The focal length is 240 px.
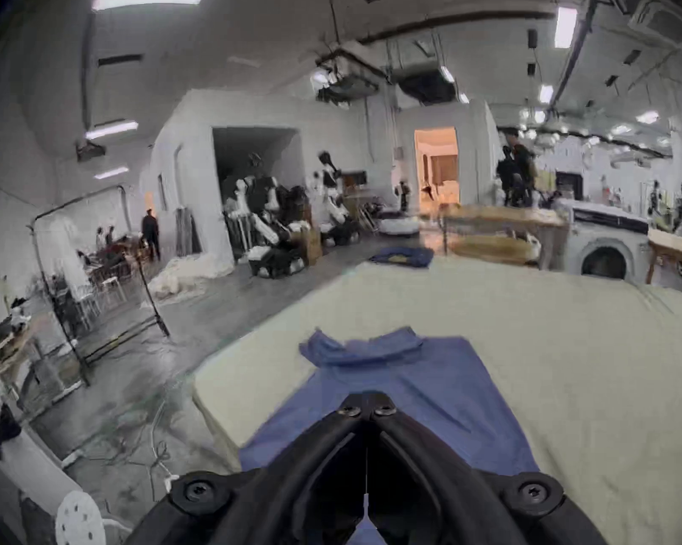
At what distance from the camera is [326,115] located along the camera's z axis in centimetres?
486.9

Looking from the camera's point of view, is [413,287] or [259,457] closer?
[259,457]

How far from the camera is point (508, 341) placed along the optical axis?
1.528 feet

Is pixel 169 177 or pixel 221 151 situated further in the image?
pixel 221 151

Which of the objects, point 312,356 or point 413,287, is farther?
point 413,287

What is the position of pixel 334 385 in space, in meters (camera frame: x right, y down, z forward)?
(-0.015, 0.221, 0.441)

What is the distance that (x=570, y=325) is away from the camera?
1.465ft

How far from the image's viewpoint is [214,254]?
3548 millimetres

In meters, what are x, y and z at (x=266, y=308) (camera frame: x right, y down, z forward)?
(-0.698, 0.332, 2.169)

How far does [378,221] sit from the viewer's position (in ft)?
14.024

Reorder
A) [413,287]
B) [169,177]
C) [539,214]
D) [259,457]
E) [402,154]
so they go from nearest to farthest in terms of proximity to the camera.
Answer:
[259,457]
[413,287]
[539,214]
[169,177]
[402,154]

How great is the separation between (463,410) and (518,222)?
1321 mm

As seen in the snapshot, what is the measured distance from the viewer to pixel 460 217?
1.420m

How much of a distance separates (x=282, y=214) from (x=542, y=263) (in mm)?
4292

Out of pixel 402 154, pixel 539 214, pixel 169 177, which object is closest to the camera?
pixel 539 214

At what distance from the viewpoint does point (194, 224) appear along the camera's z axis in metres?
3.509

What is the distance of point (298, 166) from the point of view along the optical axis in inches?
187.30

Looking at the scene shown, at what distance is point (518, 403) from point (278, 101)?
5.304 metres

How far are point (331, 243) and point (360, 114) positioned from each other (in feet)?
13.465

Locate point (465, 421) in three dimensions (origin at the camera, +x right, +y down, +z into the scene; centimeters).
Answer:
(20.1, 24.7, 31.1)

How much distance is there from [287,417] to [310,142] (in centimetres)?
528.8

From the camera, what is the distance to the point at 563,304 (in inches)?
21.52

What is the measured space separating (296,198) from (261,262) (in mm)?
2138
